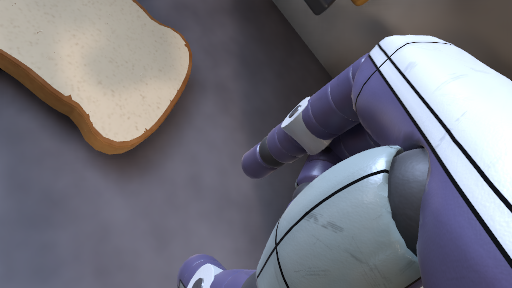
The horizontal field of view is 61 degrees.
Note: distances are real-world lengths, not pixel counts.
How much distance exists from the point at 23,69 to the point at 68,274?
110 millimetres

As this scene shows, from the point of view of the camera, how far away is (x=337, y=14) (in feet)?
1.35

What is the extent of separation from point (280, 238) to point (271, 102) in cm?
28.6

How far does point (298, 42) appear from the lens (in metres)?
0.44

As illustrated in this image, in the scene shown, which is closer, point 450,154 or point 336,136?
point 450,154

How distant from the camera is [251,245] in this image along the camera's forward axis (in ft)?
1.00

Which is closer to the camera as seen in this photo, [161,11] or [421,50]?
[421,50]

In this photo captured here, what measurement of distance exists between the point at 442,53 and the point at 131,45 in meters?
0.22

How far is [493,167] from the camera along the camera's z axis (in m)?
0.07

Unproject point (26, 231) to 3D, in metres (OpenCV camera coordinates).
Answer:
(-0.113, 0.043, 0.216)

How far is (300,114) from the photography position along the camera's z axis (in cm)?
15.6

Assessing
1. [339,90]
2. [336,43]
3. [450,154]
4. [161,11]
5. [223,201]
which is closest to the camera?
[450,154]

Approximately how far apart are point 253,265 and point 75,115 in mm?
150

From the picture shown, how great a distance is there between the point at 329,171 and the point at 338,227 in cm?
1.4

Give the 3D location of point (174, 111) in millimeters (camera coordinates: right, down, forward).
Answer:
(-56, -23, 303)

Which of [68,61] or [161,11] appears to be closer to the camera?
[68,61]

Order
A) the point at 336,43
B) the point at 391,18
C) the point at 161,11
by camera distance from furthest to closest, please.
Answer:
the point at 336,43 > the point at 391,18 > the point at 161,11

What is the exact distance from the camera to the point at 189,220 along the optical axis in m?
0.28

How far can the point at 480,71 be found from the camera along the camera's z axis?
93mm

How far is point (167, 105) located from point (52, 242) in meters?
0.11

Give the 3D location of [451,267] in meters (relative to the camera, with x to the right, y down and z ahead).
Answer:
(0.029, 0.018, 0.064)

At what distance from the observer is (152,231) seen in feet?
0.85

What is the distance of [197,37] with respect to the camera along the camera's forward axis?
345 mm
